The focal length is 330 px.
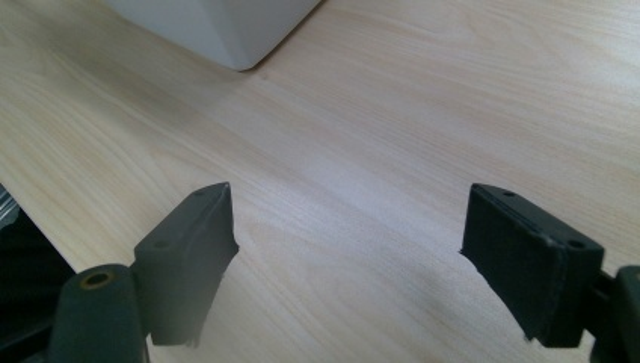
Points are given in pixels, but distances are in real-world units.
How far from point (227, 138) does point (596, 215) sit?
187mm

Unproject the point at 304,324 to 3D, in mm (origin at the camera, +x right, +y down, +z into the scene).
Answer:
(-7, 62, 142)

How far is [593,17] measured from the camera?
0.618 feet

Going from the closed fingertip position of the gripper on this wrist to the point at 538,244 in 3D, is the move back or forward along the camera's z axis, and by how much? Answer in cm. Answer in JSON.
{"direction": "back", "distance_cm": 4.2}

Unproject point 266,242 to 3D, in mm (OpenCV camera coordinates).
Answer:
(-26, 30, 161)

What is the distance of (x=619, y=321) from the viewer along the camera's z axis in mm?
60

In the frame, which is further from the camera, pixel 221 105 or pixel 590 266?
pixel 221 105

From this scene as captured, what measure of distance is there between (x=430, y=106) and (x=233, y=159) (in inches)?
4.48

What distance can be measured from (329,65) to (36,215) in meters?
0.20

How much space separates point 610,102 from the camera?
0.16 meters

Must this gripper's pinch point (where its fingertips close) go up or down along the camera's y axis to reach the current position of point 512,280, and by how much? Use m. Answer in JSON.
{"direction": "down", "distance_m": 0.018}

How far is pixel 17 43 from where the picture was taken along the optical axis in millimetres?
277

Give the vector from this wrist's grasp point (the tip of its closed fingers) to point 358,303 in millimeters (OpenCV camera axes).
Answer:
(8, 46, 30)

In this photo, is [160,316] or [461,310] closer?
[160,316]

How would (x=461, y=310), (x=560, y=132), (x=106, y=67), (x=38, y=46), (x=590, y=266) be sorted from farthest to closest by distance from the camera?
(x=38, y=46) → (x=106, y=67) → (x=560, y=132) → (x=461, y=310) → (x=590, y=266)

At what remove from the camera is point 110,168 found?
0.648 ft

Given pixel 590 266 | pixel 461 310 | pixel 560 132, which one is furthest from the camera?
pixel 560 132

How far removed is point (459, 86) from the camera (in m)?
0.18

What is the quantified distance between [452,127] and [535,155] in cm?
4.1

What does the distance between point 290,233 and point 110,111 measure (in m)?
0.16

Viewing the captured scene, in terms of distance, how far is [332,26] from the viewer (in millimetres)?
220

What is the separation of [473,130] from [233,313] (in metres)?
0.15

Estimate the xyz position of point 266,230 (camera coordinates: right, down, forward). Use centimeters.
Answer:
(-2.6, 2.5, 16.4)

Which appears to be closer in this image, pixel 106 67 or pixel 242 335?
pixel 242 335

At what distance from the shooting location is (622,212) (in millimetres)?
140

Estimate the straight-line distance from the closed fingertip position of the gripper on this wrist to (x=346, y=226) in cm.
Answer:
4.8

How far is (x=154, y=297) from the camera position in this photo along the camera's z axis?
0.221ft
